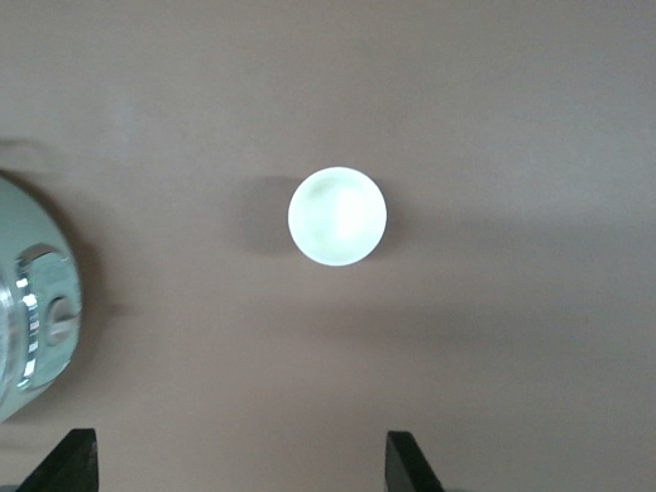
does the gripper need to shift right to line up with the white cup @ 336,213 Yes.
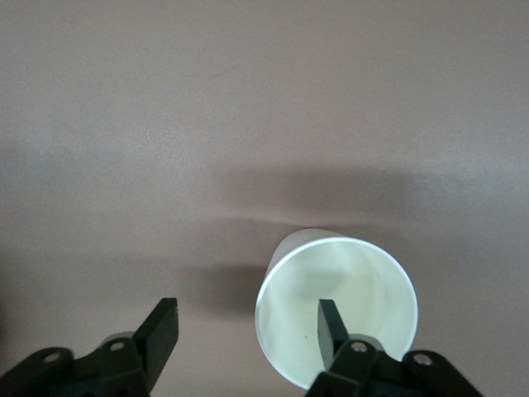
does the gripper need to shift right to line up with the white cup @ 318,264 Yes.
